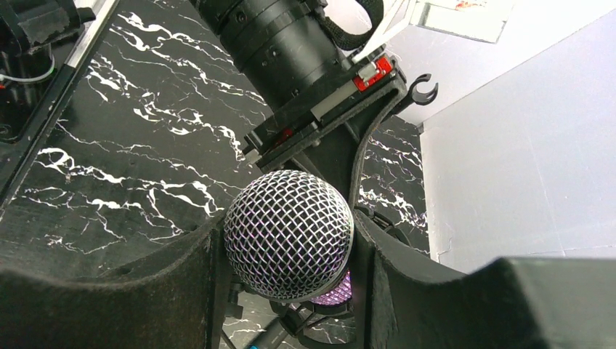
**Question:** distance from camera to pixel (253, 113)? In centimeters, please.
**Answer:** 55.5 cm

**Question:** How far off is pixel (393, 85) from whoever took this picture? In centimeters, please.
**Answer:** 16.2 cm

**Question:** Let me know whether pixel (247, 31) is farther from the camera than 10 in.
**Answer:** No

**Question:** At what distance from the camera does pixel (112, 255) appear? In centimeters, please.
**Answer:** 36.4 cm

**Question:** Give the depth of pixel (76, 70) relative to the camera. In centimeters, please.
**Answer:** 41.4 cm

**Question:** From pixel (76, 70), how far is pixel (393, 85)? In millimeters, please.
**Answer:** 443 mm

